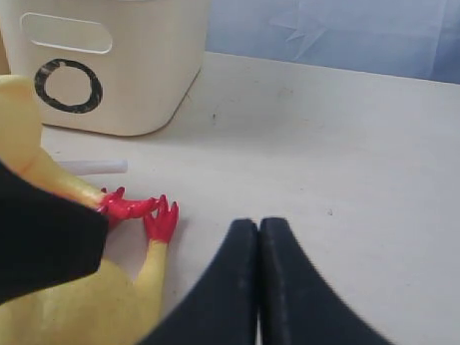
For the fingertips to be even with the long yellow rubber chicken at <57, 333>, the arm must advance 3.0 in.
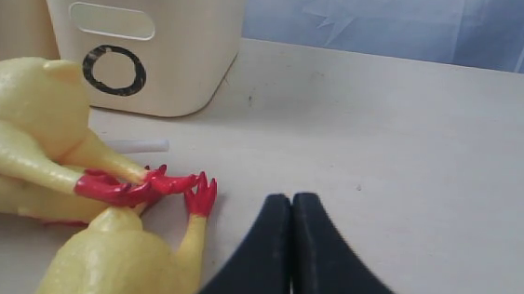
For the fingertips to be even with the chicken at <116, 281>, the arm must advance 3.3 in.
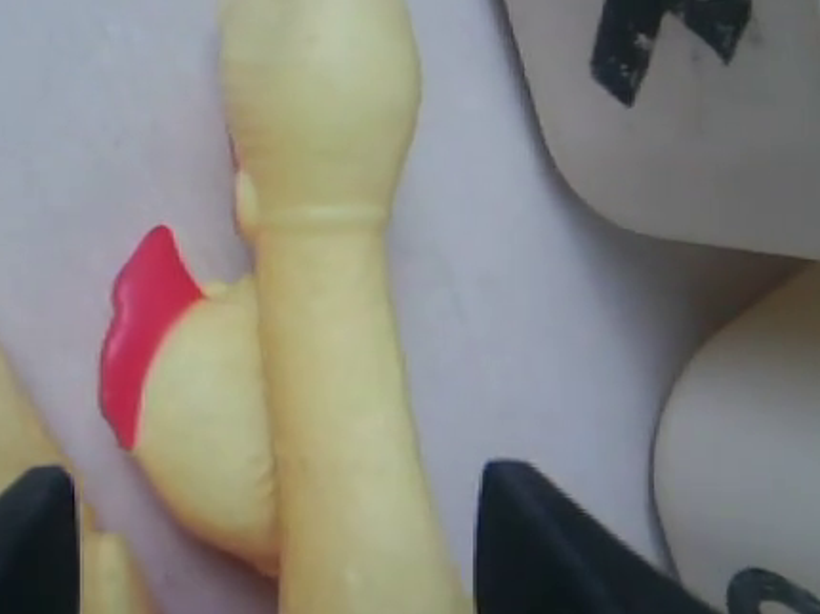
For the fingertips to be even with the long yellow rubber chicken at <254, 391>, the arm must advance 2.5 in.
